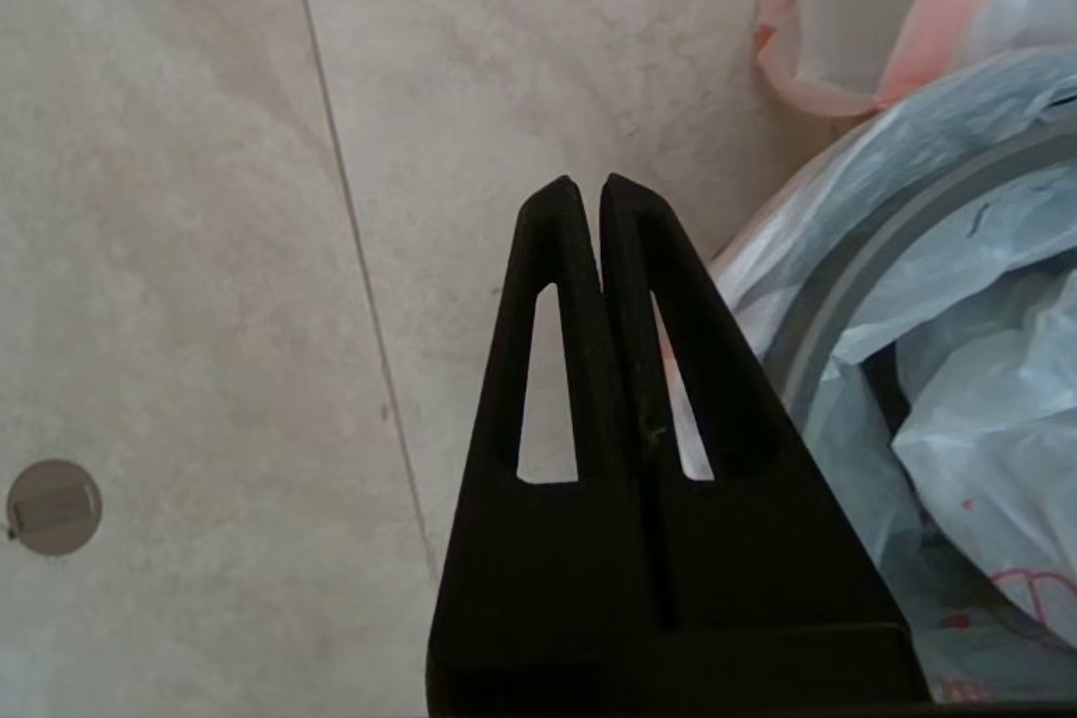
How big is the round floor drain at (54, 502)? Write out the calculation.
Actual size ≈ 6.2 cm
Edge pixels: (54, 459), (54, 556)
Size in pixels = 556 - 459 = 97 px
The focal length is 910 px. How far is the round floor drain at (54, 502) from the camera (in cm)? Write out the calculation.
Distance = focal length × actual size / size in pixels = 910 × 6.2 / 97 = 58.2 cm
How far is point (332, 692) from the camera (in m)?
0.561
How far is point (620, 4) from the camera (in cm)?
57.4
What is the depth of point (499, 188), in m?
0.577
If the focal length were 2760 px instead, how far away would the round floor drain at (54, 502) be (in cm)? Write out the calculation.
Distance = focal length × actual size / size in pixels = 2760 × 6.2 / 97 = 176.4 cm
